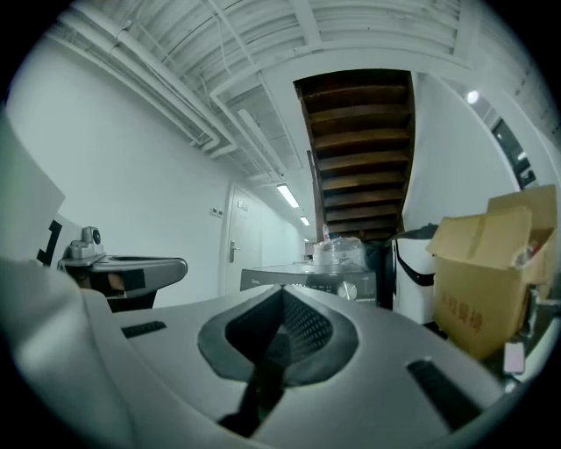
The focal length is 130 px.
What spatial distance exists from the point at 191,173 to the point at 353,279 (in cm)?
182.0

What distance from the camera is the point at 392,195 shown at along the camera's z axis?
151.5cm

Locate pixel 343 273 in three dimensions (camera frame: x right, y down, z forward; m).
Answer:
(0.215, 0.176, 0.421)

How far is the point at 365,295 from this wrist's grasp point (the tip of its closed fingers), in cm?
43.2

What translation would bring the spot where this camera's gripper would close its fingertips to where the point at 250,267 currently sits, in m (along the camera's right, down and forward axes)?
(-0.554, 0.742, 2.165)

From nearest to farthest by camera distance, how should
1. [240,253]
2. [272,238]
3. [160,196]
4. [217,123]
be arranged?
[160,196], [217,123], [240,253], [272,238]

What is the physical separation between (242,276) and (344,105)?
1796 millimetres

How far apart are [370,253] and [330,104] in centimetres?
194.4

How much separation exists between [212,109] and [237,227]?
5.548 feet

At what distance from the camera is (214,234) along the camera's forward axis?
1640 mm

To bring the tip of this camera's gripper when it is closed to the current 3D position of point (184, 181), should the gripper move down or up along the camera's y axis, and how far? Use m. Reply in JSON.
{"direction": "up", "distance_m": 0.529}

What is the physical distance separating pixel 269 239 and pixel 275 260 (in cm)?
59.0

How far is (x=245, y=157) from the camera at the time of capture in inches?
81.45

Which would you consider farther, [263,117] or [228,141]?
[228,141]

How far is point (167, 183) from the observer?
3.564ft

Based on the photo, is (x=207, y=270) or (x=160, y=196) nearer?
(x=160, y=196)

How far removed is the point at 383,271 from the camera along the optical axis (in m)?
1.328

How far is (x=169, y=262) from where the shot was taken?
0.373 ft

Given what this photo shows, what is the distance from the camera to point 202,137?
4.374ft

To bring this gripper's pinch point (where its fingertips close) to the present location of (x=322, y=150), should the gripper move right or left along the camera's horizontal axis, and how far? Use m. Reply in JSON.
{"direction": "right", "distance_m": 0.483}

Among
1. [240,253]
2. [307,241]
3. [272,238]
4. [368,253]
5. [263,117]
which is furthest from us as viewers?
[307,241]

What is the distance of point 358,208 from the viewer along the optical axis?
6.109 feet

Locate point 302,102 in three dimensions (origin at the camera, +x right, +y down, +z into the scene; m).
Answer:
(0.212, -1.202, 1.037)

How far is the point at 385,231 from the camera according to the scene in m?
1.958

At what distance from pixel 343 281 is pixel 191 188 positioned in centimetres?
169.8

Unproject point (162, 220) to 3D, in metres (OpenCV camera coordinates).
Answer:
(-1.154, -0.022, 1.029)

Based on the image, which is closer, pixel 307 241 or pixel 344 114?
pixel 344 114
